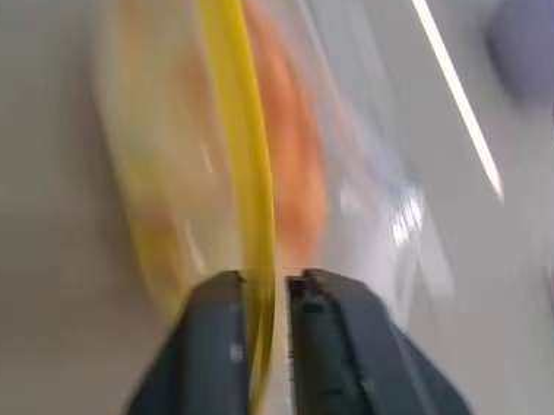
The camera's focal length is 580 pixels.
**depth of the surface at (426, 366)
(Unit: mm) No need to be exact. Say it as you would aloud.**
seventy-one millimetres

**Depth of the surface at (326, 278) from the viewer (mm)? No need to be exact. Say it as you would aloud.**
eighty-five millimetres

**Relative to the surface at (46, 162), how far back does the surface at (427, 48) sit (mm)? No need to be exact. Say it as you would aloud.**
two hundred seventy-six millimetres

**Need the camera-distance difference: the surface at (92, 91) minus the surface at (268, 279). (Unit: mm) No need to be exact. Say it as you would aloud.**
eighty millimetres

